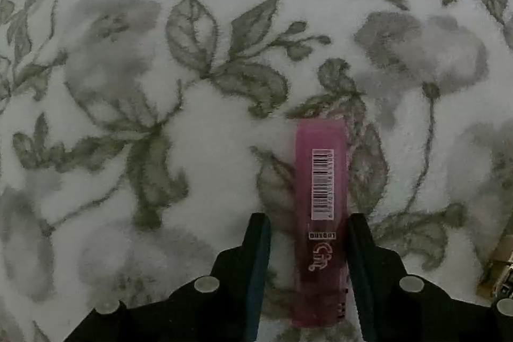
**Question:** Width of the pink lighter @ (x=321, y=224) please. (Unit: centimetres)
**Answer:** 1.7 centimetres

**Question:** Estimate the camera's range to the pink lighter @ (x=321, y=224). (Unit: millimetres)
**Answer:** 115 millimetres

